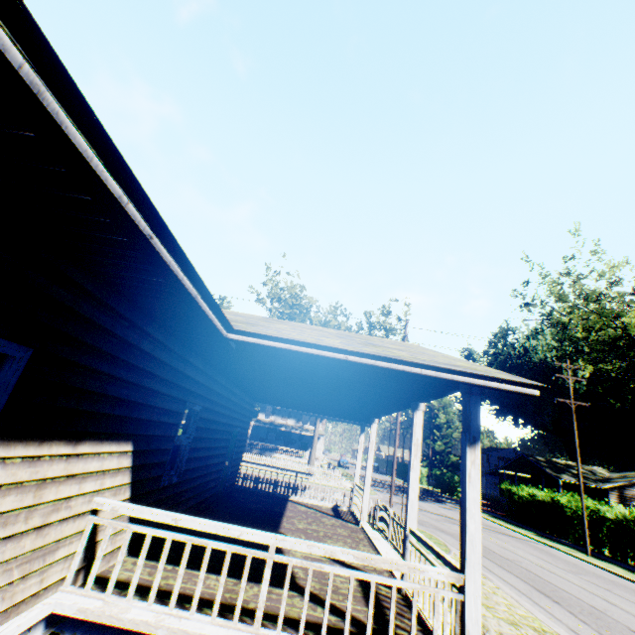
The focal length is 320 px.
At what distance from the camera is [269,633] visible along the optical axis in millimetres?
3693

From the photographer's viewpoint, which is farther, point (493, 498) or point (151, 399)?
point (493, 498)

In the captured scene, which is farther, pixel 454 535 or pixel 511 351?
pixel 511 351

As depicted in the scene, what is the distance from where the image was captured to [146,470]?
17.7 ft

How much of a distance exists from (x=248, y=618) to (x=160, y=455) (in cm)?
294

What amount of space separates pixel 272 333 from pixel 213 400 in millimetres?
4643

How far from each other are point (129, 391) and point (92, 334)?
124cm

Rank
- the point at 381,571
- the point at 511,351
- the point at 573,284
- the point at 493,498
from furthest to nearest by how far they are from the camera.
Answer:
the point at 511,351 → the point at 493,498 → the point at 573,284 → the point at 381,571

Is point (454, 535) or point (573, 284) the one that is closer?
point (454, 535)

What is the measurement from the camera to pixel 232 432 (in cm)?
1095

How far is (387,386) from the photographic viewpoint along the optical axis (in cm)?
611

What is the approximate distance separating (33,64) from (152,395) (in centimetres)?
473

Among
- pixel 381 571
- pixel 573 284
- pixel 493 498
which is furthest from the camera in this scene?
pixel 493 498

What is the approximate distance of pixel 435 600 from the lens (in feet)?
12.7

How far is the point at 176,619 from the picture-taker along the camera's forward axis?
12.1 ft

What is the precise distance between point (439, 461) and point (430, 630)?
2361 inches

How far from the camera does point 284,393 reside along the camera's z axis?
32.4 ft

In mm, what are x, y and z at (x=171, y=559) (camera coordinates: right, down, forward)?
(-2497, 4123, 5418)

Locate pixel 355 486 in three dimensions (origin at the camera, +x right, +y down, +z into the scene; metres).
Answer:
(1.58, 7.01, 13.15)

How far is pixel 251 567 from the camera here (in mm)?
5730

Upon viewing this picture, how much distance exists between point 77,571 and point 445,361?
19.5 ft

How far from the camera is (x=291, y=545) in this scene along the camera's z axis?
13.2ft

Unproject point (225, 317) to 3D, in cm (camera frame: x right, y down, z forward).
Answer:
(-114, 1, 395)
